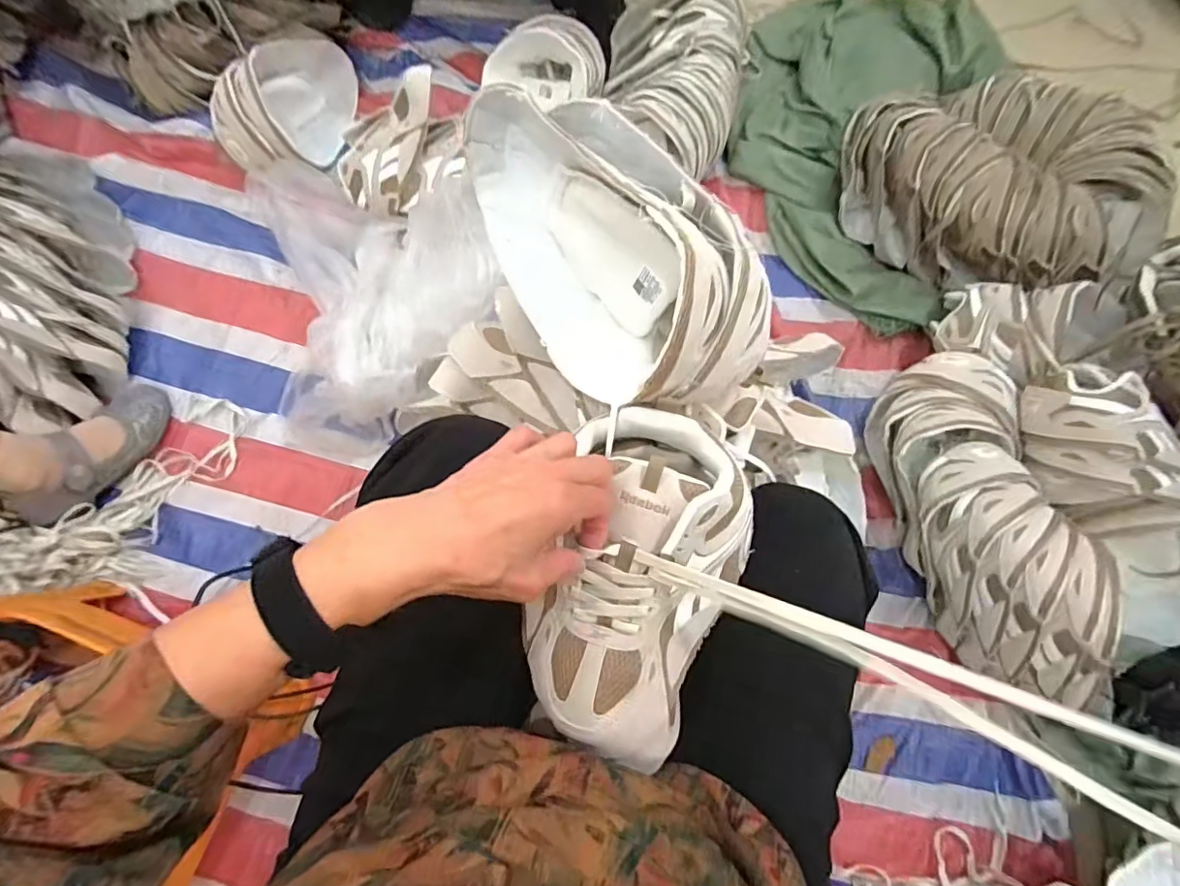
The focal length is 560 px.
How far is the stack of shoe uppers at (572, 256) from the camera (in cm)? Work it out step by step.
Opposite edges: (511, 85), (695, 406)
True size ≈ 26.4 cm
Size in the image = √((695 − 511)² + (406 − 85)²) = 370 px
Distance from the camera = focal length × true size ÷ size in the image = 560 × 26.4 ÷ 370 = 40.0 cm
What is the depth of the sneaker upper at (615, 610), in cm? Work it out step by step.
Opposite edges: (685, 415), (589, 746)
True size ≈ 23.9 cm
Size in the image = √((685 − 589)² + (746 − 415)²) = 345 px
Distance from the camera = focal length × true size ÷ size in the image = 560 × 23.9 ÷ 345 = 38.8 cm
